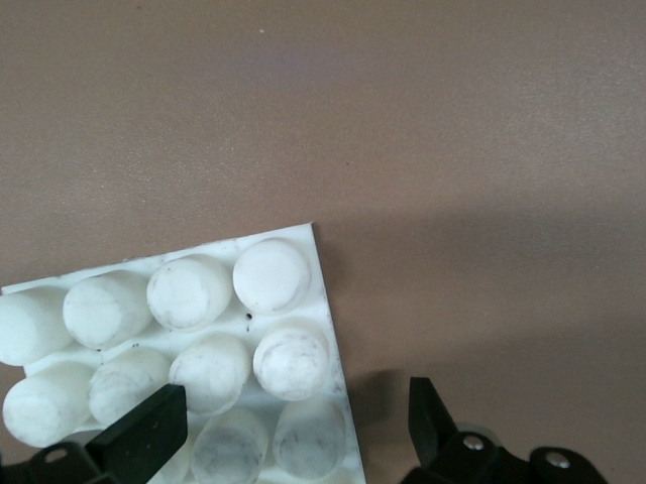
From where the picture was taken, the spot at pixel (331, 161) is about 6.0 in away.
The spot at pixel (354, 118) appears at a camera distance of 5.9 in.
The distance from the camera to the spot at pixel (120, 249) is 6.3 in.
